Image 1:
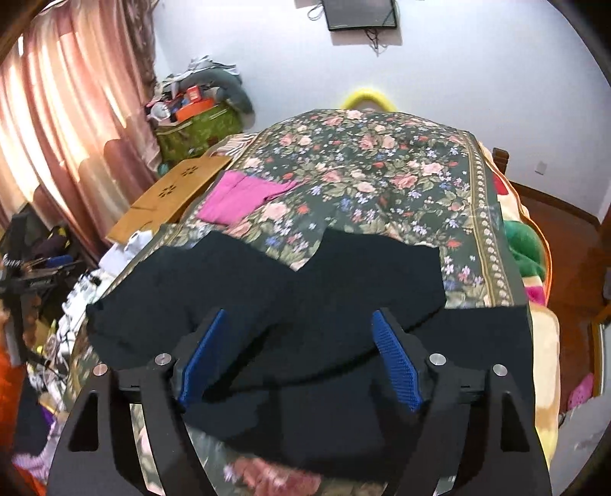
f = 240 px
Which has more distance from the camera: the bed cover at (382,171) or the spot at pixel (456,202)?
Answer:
The bed cover at (382,171).
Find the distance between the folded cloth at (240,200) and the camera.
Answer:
Its depth is about 561 millimeters.
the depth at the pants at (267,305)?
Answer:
About 248 millimeters.
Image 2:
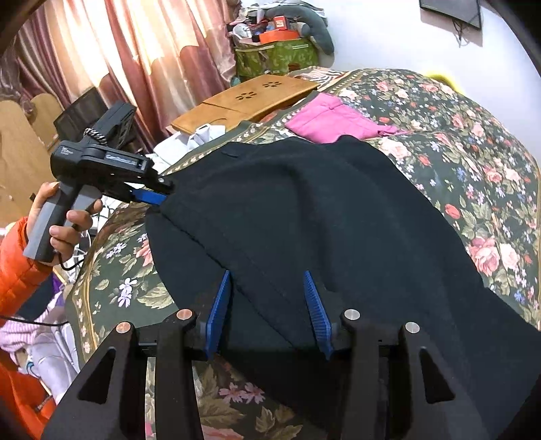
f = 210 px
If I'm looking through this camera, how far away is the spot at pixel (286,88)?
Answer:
Looks like 658 millimeters.
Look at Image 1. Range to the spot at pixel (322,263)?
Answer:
295 millimeters.
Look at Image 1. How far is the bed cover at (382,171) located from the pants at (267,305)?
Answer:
Around 416 millimeters.
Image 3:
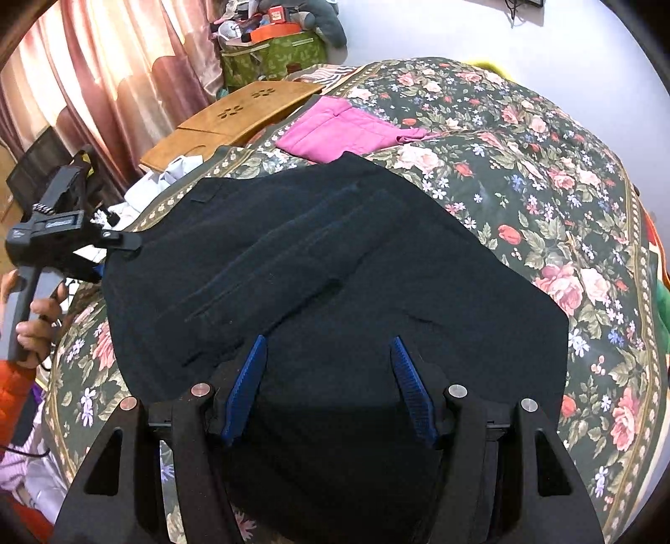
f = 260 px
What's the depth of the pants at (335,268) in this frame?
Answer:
It's roughly 164 millimeters from the lens.
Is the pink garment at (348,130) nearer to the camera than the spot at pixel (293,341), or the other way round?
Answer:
The spot at pixel (293,341).
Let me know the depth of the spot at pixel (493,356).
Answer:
I'd say 123 millimeters.
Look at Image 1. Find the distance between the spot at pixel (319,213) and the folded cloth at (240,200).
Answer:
About 257 millimeters apart.
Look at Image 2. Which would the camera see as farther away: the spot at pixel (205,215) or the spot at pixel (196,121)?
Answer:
The spot at pixel (196,121) is farther.
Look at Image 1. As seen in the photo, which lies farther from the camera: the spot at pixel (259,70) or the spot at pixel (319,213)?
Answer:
The spot at pixel (259,70) sits farther back.
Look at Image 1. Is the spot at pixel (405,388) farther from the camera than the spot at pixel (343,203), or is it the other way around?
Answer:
My answer is the spot at pixel (343,203).
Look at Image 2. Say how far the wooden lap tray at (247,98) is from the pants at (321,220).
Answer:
Roughly 689 millimeters.
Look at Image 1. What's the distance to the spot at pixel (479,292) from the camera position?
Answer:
Approximately 220 millimeters.
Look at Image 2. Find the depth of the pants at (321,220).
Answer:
The pants at (321,220) sits about 138 millimeters away.
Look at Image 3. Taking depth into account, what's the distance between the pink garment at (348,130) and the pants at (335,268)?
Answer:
That's roughly 344 millimeters.
